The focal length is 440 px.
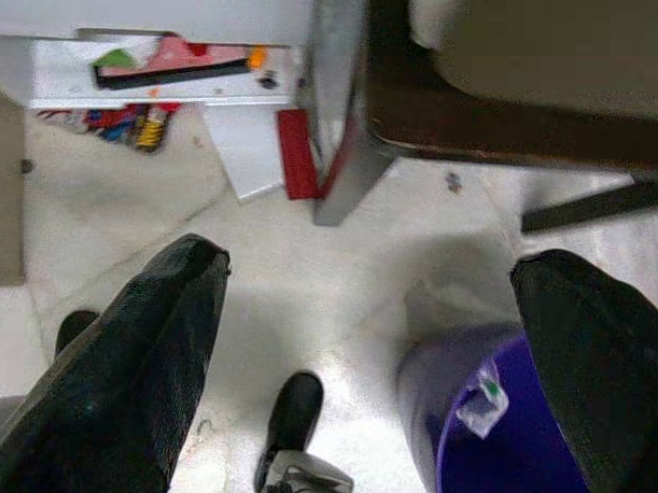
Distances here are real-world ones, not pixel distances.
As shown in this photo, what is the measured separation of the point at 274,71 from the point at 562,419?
654 mm

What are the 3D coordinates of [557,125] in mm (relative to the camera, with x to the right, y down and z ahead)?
(148, -79, 278)

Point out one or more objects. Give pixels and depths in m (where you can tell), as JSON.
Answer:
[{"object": "white sheet", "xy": [242, 149], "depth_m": 0.679}, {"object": "purple bin", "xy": [506, 440]}, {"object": "red book", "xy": [296, 153], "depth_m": 0.675}]

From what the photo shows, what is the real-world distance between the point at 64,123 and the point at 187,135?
0.602 ft

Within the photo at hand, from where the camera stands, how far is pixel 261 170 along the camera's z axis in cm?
68.3

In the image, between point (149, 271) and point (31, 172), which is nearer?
point (149, 271)

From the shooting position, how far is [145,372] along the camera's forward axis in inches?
2.46

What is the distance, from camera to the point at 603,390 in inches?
2.80

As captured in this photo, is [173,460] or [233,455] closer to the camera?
[173,460]

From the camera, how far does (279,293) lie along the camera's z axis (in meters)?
0.690

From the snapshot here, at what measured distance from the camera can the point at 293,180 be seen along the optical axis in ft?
2.217

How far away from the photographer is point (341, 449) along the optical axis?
27.00 inches

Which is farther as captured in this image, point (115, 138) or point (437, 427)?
point (115, 138)

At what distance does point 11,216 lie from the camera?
0.630 m

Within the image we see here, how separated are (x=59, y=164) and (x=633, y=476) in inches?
30.27

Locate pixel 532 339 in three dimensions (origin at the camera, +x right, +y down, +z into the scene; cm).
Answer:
(4.5, 2.1, 9.7)

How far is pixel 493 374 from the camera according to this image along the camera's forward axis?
0.689m

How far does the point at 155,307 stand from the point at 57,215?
70.6cm
